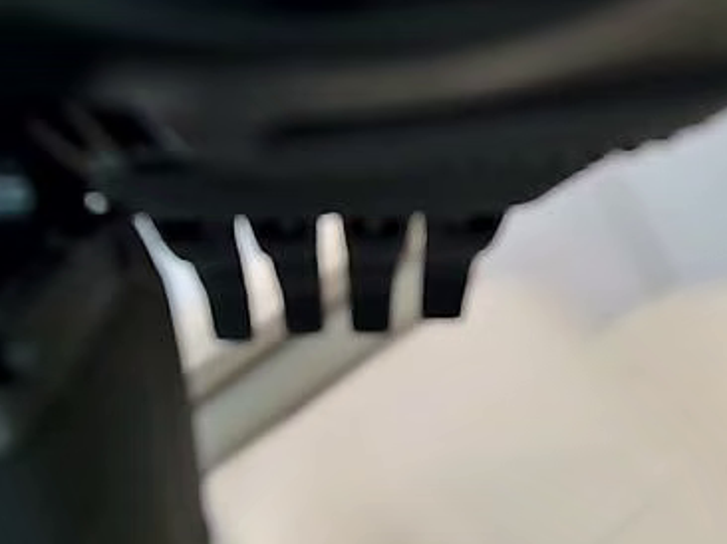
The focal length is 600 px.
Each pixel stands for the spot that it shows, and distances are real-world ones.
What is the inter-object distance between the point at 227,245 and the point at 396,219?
29mm

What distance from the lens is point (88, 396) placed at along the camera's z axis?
0.236ft

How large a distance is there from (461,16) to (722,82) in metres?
0.031

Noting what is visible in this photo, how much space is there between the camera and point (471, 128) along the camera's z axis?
2.50 inches

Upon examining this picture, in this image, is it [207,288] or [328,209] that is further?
[207,288]

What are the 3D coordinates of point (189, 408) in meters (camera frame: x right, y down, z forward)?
(-0.029, 0.022, 0.096)

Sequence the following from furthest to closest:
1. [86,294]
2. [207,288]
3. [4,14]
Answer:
1. [207,288]
2. [86,294]
3. [4,14]

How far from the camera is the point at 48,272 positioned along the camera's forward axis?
67 mm

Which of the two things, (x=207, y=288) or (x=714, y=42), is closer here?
(x=714, y=42)

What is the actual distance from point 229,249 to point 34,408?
0.046 m

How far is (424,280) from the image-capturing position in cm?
11.6

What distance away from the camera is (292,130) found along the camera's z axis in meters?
0.063

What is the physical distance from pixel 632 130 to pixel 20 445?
0.075 metres

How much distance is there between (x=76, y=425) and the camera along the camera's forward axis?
0.229 ft

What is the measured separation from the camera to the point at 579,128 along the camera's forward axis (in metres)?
0.065

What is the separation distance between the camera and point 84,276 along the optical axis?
0.071 metres

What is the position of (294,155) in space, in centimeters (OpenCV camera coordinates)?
(-0.8, -1.3, 6.6)

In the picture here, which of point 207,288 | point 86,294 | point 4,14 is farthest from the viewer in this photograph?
point 207,288

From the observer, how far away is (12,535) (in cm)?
6.6

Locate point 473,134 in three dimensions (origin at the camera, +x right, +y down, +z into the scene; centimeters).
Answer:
(1.2, -1.4, 6.4)

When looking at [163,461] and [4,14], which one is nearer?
[4,14]

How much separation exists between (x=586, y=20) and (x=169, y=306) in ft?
0.215
